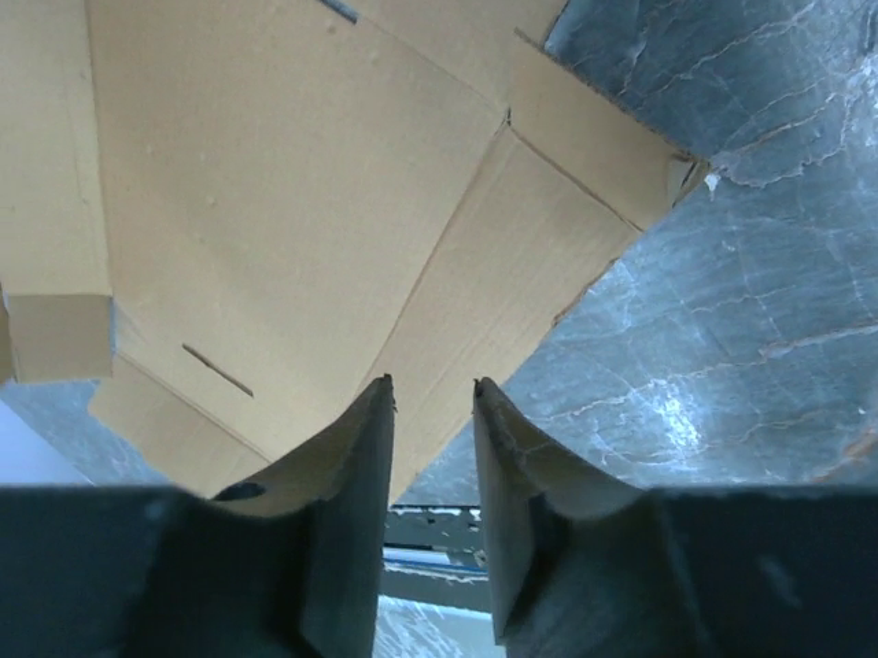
[request] What forward distance along the approach axis separates the fingertips from the cardboard at 334,215 in cm?
[reply] 10.8 centimetres
[request] Lateral shift needed to align the end effector with the cardboard at 334,215 in cm?
[reply] left 4.4 centimetres
